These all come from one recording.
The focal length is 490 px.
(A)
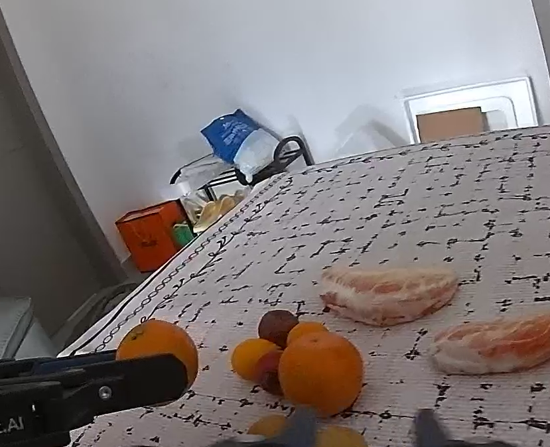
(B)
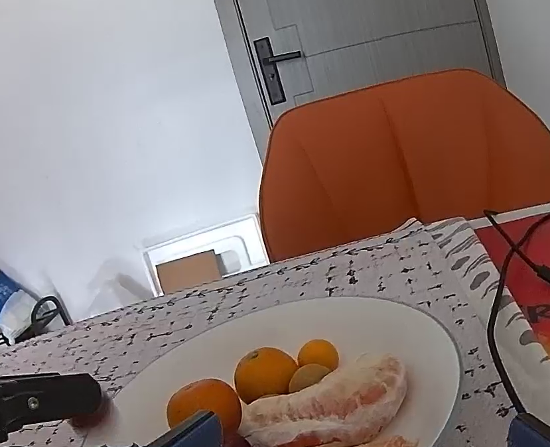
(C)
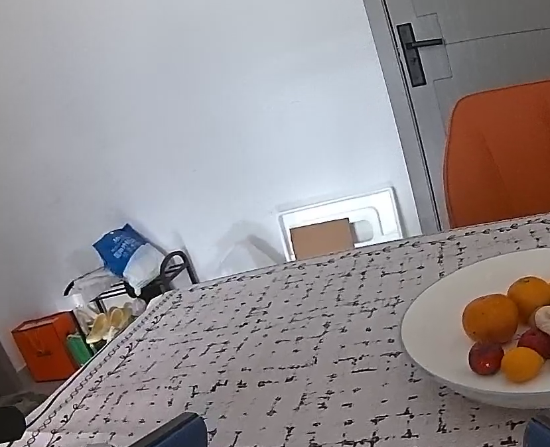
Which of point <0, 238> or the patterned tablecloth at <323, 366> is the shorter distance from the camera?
the patterned tablecloth at <323, 366>
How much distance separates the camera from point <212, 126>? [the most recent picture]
194 cm
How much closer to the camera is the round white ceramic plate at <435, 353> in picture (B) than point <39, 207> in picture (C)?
209 cm
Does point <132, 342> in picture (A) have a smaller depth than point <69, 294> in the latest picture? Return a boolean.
true
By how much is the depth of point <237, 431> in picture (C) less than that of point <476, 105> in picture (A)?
122 cm
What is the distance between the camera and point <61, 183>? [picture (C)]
224 cm
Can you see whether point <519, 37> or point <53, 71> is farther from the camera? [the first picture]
point <53, 71>
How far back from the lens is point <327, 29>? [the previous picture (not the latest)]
156 cm
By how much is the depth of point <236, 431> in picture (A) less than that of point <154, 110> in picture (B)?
146 cm
